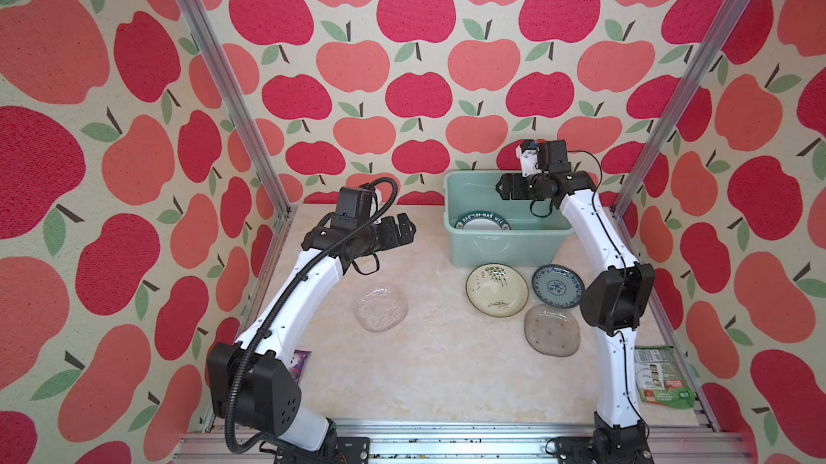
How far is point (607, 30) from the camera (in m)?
0.856
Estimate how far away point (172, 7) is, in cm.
75.8
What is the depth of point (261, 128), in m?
1.040
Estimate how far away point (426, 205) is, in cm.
126.3
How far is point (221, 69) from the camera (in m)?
0.875
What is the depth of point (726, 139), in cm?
81.7
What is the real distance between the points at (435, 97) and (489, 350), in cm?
70.4
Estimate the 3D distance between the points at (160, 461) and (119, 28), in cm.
84.1
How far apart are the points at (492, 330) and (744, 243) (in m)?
0.599
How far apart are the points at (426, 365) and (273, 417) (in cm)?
49.8
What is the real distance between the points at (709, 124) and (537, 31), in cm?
48.5
